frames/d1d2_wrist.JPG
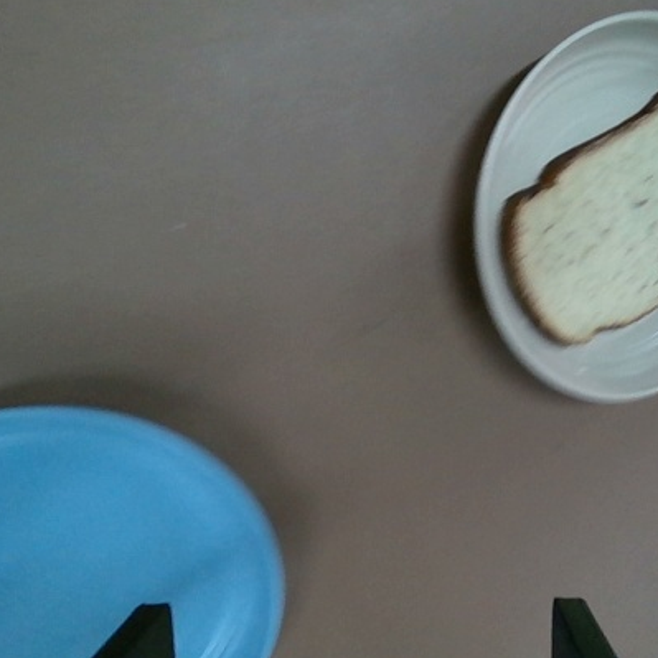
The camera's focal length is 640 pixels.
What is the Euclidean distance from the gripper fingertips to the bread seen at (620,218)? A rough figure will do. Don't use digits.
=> twenty-six centimetres
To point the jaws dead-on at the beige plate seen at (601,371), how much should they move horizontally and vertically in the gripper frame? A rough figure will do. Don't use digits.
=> right: twelve centimetres, up: four centimetres
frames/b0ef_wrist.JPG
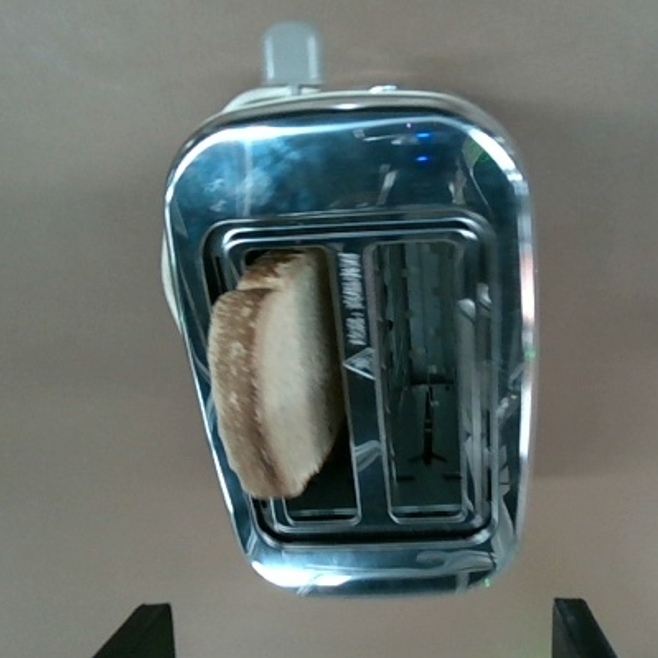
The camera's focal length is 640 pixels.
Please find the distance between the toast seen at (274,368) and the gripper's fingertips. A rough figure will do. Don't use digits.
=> twelve centimetres
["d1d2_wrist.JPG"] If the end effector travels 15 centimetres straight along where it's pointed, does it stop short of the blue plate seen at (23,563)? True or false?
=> false
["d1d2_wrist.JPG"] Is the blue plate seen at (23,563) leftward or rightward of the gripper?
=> left
